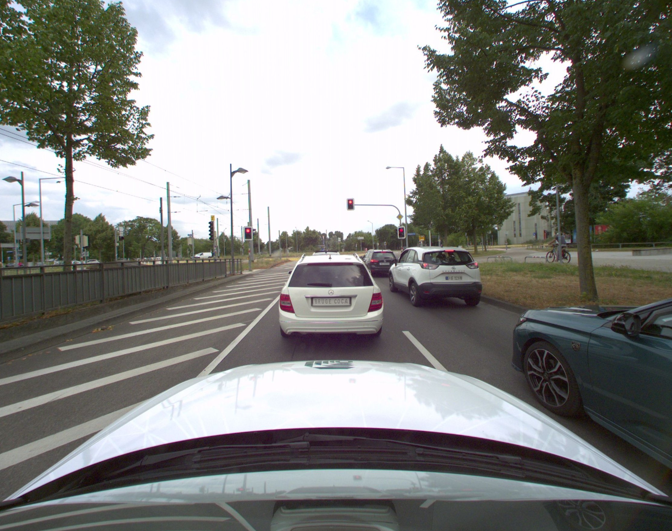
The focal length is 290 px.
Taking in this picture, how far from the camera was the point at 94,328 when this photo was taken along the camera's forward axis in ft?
18.5

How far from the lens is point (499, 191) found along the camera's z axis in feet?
125

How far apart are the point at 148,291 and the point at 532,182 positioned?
1189 cm

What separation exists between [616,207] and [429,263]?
4955 centimetres

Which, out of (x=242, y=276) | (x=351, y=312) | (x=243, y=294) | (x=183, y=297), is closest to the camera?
(x=351, y=312)

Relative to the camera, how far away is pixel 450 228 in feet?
110

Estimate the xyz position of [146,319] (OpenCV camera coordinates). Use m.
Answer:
(-4.29, 1.19, 6.53)

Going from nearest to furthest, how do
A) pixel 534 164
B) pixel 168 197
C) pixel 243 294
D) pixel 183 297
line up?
pixel 534 164, pixel 183 297, pixel 243 294, pixel 168 197

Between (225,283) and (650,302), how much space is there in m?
13.1

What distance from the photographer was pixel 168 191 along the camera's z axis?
95.2ft

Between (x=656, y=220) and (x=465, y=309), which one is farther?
(x=656, y=220)

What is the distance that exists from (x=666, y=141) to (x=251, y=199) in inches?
1128

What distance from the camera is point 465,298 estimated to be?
800 cm

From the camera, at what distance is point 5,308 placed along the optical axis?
4675mm

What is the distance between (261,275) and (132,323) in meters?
11.9

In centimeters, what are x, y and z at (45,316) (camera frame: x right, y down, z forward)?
(-543, 94, 532)

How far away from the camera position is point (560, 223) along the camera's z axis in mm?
49644

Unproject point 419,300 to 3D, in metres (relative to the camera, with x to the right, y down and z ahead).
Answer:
(2.14, 0.88, 7.80)

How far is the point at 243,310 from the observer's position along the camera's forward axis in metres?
7.40

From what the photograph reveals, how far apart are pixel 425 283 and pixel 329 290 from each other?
12.9 feet

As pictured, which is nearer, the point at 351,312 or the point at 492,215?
the point at 351,312

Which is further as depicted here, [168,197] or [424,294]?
[168,197]

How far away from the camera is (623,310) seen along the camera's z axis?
2.31 m
